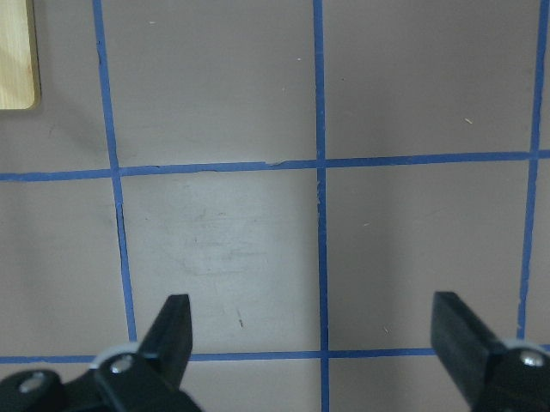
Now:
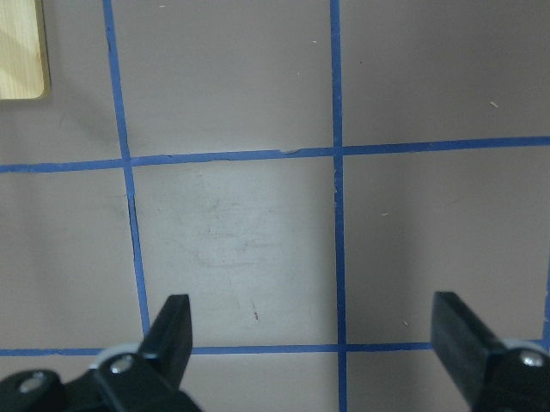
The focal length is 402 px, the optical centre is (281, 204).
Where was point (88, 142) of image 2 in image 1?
[78, 153]
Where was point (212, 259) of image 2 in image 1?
[198, 267]
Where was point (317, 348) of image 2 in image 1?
[300, 355]
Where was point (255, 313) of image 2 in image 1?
[240, 321]
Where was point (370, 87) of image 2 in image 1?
[352, 102]
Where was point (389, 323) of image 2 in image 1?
[370, 330]
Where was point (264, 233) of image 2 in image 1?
[249, 243]
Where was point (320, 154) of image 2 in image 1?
[304, 166]
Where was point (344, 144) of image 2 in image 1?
[327, 157]
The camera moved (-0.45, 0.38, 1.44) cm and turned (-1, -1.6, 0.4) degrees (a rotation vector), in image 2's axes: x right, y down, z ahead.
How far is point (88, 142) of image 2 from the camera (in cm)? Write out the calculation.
Same point in image 1: (78, 153)
Lens distortion: small
Corrected for the turn = (78, 153) rotated by (1, 1.6, -0.4) degrees = (91, 148)
Parallax in y = 148 - 142 = 6 px, too small to triangulate
Depth by eye: about 45.3 cm
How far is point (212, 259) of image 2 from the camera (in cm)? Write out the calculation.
Same point in image 1: (198, 267)
Lens distortion: small
Corrected for the turn = (198, 267) rotated by (1, 1.6, -0.4) degrees = (210, 260)
Parallax in x = 210 - 212 = -2 px, too small to triangulate
Depth by eye: about 47.2 cm
